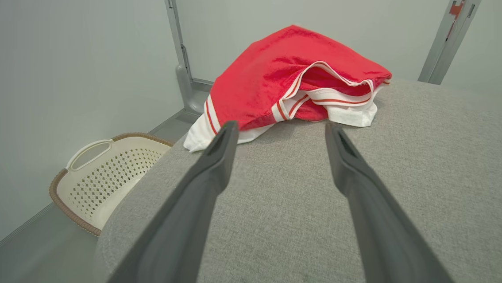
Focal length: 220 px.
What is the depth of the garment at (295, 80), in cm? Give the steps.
Actual size ≈ 26.0 cm
Opposite edges: (209, 93), (385, 68)
Apparent size = √((385 - 209)² + (93 - 68)²) = 178 px
Depth = focal length · actual size / apparent size = 220 · 26.0 / 178 = 32.1 cm
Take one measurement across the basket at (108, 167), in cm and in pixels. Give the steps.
Actual size ≈ 25.7 cm
Opposite edges: (68, 217), (137, 132)
Apparent size = √((137 - 68)² + (217 - 132)²) = 109 px
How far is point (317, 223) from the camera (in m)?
0.197
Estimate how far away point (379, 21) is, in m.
0.678
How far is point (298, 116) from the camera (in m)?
0.294
